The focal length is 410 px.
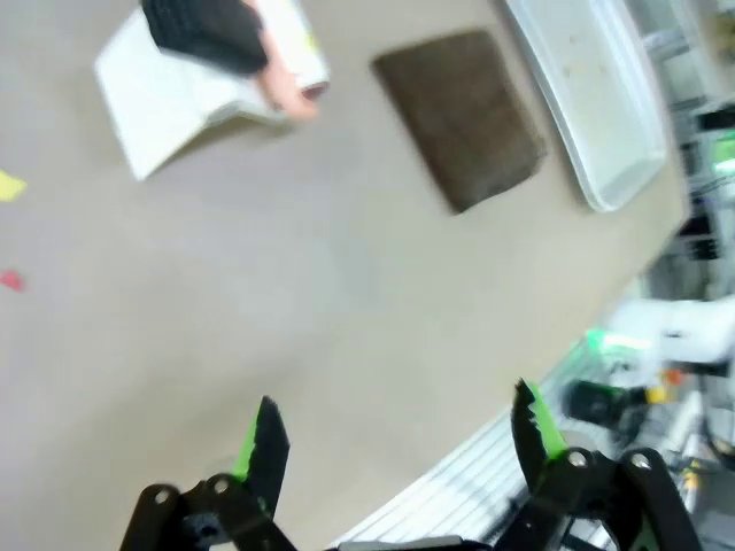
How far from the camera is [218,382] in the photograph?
0.293 m

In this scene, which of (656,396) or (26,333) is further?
(656,396)

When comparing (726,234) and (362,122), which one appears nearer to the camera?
(362,122)

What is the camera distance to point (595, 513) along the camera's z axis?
0.086 metres

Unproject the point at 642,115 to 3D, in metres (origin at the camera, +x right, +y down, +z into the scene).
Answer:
(0.459, -0.313, 0.562)

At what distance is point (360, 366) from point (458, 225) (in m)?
0.163

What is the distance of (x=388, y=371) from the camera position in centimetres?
36.2

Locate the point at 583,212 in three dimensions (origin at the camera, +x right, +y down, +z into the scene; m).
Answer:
(0.272, -0.110, 0.487)

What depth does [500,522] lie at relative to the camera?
650mm

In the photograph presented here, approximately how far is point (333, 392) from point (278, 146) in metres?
0.204

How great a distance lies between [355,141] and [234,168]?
0.105 metres

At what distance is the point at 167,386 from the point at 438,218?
273 mm

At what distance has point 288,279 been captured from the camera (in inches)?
12.41

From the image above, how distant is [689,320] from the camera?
60.9 centimetres

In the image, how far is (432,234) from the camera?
0.374m

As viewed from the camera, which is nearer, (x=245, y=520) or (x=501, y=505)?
(x=245, y=520)

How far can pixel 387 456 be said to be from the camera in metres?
0.368
